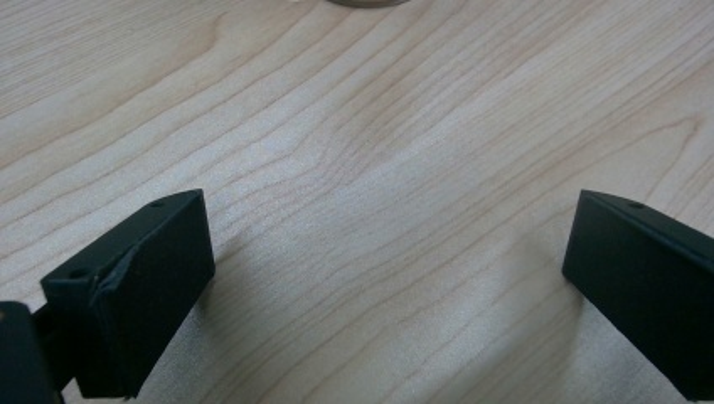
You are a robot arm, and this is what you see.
Q: Quick one: depth of the surface at 275,192? I need it in cm. Round it. Answer in JSON.
A: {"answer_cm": 14}
Q: Checking: how far is the surface at 307,347 from my camera right now? I need it in cm. Round it. Answer in JSON.
A: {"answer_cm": 12}
Q: I need the depth offset of the surface at 507,78 relative to the surface at 475,298, please. I need it in cm. Round it. Answer in JSON.
A: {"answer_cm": 4}
